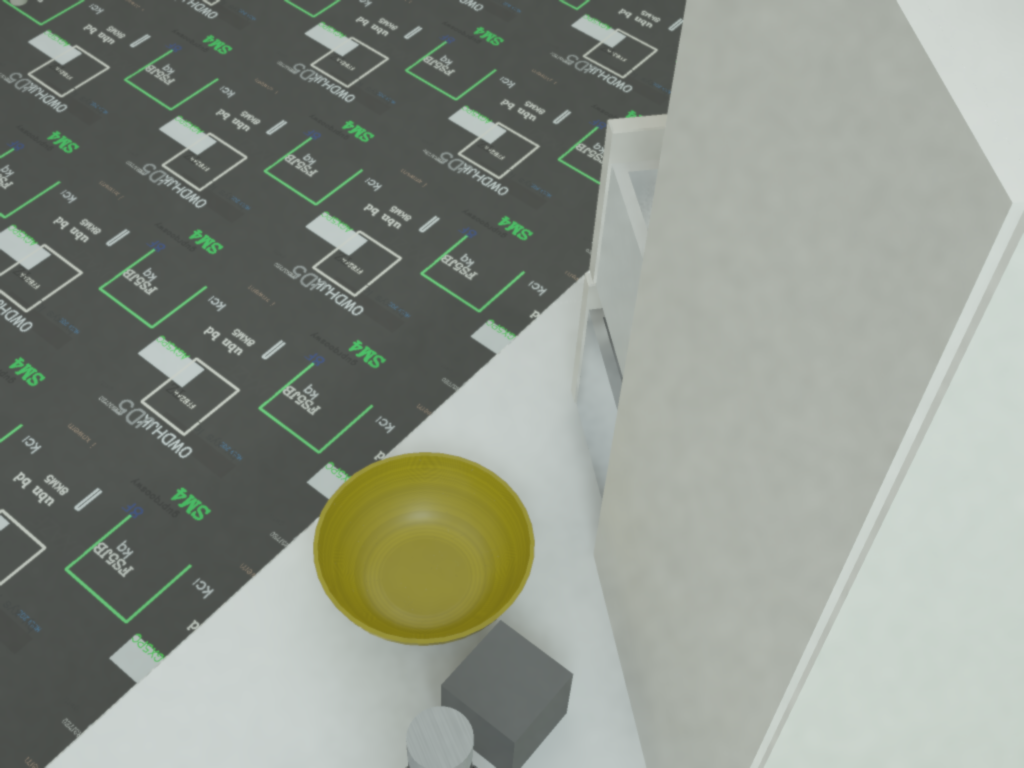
1. For the bowl at (423, 548), is its width over 70mm? True or false?
true
2. What's the straight distance from the block at (508, 696) over to the bowl at (423, 548)?
~153mm
3. From where this photo was taken, how far away is the bowl at (423, 548)?
~914mm
